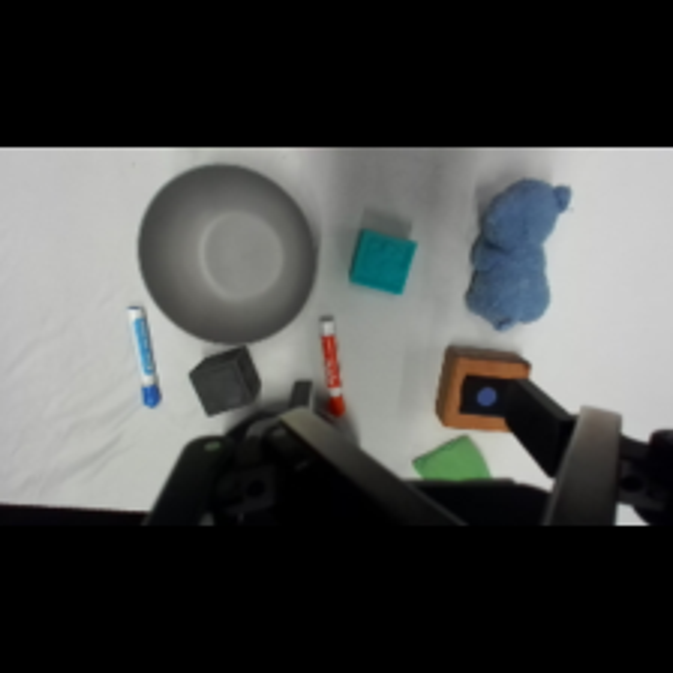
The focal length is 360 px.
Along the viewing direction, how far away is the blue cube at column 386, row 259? 14.5 in
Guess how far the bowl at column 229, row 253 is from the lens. 16.1 in
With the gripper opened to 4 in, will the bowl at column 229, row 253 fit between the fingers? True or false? false
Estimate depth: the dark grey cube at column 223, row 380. 15.6 in
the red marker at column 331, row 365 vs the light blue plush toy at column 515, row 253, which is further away the red marker
